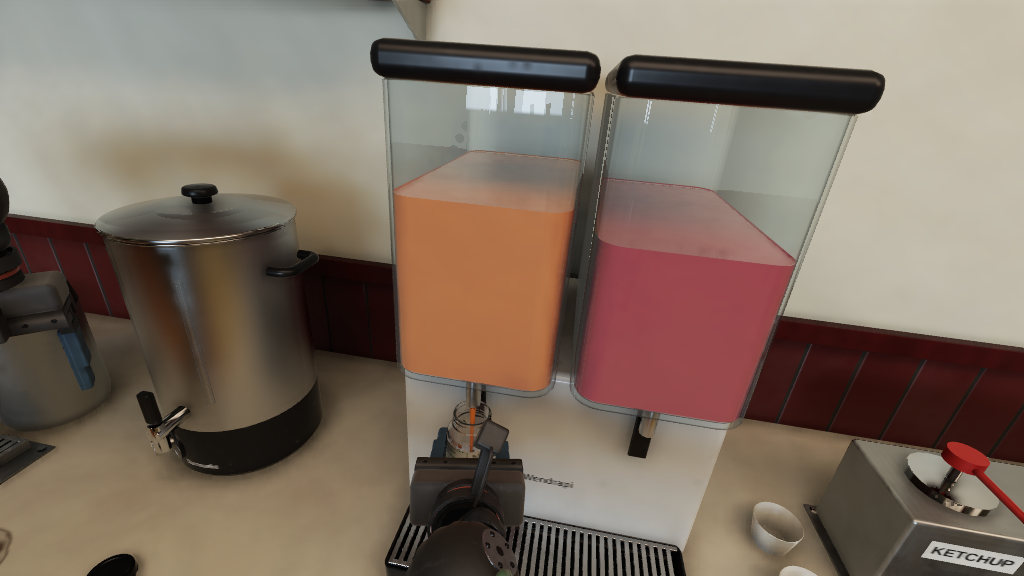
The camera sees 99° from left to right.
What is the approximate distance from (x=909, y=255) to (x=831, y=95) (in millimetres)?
613

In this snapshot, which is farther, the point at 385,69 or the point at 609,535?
the point at 609,535

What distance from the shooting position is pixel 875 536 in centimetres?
57.1

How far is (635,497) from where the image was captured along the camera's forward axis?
1.879 ft

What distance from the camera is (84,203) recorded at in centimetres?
96.9

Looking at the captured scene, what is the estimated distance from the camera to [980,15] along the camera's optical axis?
59.3 cm

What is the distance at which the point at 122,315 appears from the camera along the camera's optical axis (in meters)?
1.084

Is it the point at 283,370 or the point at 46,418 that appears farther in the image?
the point at 46,418

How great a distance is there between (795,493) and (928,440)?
0.363m

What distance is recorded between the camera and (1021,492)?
1.860ft

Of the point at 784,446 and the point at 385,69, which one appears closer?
the point at 385,69

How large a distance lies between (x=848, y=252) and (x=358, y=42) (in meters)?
0.905

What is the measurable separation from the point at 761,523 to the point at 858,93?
0.639 m

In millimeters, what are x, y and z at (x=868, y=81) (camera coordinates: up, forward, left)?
(144, 304, -248)

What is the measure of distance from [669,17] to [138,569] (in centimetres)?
104.7

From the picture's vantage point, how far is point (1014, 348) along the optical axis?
29.70 inches

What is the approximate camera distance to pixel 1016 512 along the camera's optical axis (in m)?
0.477

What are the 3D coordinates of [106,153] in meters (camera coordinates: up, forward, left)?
(0.279, 0.907, 0.842)

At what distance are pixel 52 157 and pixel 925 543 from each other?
64.62 inches

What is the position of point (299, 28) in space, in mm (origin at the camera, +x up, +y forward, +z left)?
(442, 745, 362)

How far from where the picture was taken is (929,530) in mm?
517

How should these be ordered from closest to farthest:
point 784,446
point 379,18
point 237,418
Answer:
1. point 237,418
2. point 379,18
3. point 784,446

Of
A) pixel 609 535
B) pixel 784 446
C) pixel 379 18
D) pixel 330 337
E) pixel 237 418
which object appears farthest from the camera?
pixel 330 337
